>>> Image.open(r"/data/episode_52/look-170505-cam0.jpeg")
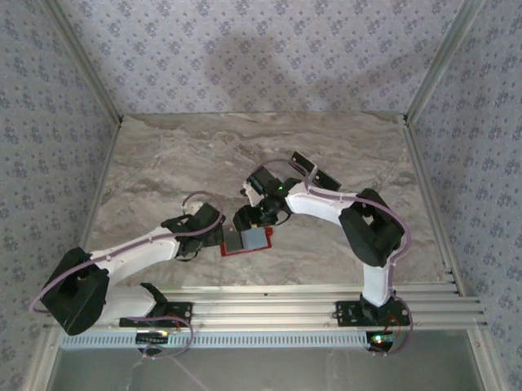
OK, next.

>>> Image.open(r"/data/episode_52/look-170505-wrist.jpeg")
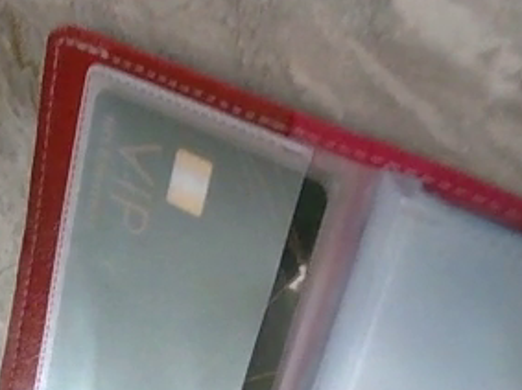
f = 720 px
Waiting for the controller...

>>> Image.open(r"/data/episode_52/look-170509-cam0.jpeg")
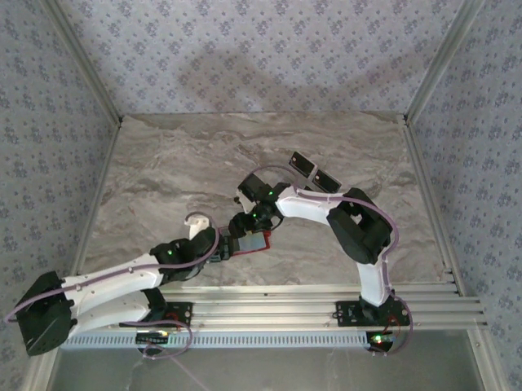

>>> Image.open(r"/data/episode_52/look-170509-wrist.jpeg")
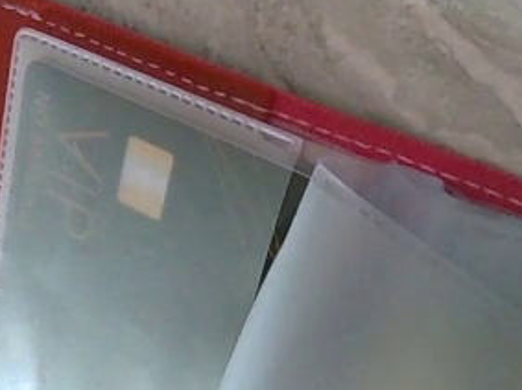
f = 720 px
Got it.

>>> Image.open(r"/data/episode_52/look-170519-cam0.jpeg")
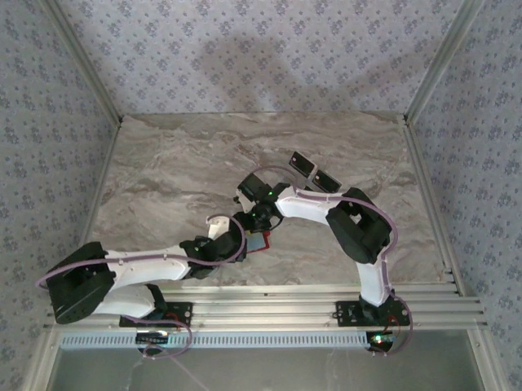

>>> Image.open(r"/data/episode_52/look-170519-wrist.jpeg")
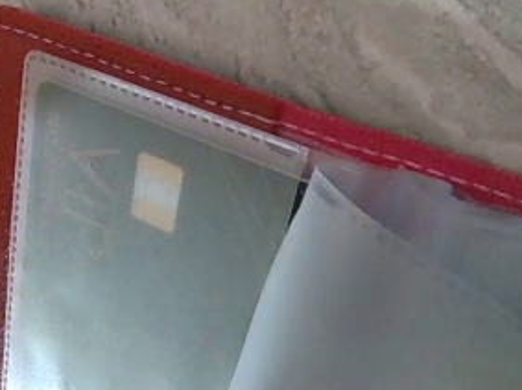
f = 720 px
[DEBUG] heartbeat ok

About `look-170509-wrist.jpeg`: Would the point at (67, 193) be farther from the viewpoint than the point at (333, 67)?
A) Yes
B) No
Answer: A
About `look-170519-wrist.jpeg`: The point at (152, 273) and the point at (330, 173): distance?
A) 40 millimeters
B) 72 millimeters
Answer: A
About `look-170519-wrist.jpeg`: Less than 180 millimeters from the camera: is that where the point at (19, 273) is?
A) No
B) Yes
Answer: B
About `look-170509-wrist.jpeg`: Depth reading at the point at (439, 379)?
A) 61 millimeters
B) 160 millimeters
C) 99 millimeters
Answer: C
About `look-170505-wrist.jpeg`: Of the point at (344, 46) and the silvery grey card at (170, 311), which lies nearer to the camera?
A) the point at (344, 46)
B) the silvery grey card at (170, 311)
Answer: A
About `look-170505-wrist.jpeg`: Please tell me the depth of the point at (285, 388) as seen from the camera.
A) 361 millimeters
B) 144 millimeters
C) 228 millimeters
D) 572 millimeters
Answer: B
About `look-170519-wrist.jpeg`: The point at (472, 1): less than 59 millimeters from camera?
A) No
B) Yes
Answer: A
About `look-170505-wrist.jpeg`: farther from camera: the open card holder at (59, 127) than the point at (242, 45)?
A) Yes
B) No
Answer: A
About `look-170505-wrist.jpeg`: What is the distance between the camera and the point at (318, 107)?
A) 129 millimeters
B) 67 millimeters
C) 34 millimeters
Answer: A
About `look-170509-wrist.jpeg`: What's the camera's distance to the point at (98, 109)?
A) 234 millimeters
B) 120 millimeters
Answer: B
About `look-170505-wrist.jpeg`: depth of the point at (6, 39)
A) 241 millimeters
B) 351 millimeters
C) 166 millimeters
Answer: C
